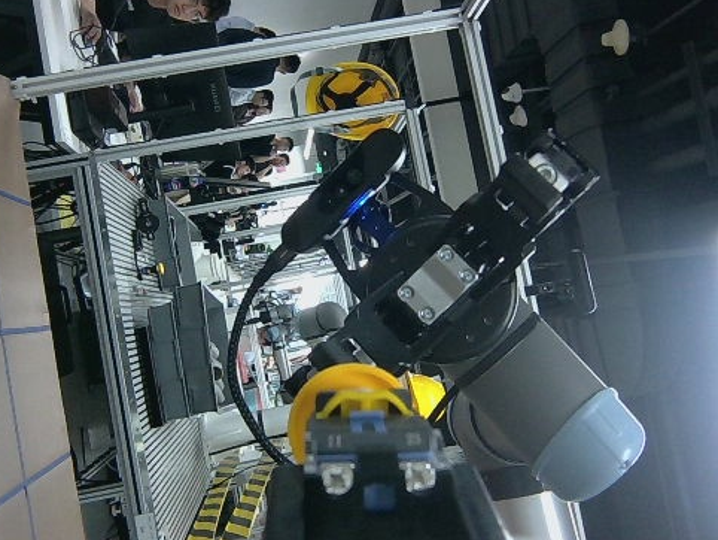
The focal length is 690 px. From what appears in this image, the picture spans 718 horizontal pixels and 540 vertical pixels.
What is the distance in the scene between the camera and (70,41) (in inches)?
80.22

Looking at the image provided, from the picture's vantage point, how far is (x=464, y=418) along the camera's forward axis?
21.90 inches

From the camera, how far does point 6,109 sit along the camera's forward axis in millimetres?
1243

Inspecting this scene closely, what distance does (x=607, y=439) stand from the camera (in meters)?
0.44

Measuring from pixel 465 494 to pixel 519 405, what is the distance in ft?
1.09

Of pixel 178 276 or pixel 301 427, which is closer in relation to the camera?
pixel 301 427

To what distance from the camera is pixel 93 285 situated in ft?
5.86

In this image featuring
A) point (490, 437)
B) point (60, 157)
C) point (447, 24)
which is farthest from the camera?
point (60, 157)

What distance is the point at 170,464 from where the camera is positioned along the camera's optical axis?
2.06 meters

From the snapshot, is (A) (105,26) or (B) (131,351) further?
(A) (105,26)

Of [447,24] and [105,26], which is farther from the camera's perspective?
[105,26]

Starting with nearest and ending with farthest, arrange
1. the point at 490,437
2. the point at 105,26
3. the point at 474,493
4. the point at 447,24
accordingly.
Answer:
1. the point at 474,493
2. the point at 490,437
3. the point at 447,24
4. the point at 105,26

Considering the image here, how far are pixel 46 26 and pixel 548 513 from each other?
1857mm

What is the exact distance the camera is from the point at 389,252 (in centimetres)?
34.1

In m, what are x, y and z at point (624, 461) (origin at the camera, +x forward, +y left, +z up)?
(0.446, -0.166, -0.120)

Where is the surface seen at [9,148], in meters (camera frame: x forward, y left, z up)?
(1.226, 0.639, 0.222)

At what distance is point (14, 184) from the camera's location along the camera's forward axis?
1.22 metres

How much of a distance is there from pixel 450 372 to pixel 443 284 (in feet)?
0.60

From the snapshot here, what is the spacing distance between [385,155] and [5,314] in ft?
3.03

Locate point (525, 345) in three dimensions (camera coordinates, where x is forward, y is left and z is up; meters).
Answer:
(0.453, -0.107, -0.048)

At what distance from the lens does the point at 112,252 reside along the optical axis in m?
1.84

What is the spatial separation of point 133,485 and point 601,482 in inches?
60.78

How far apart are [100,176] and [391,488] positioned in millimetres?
1888
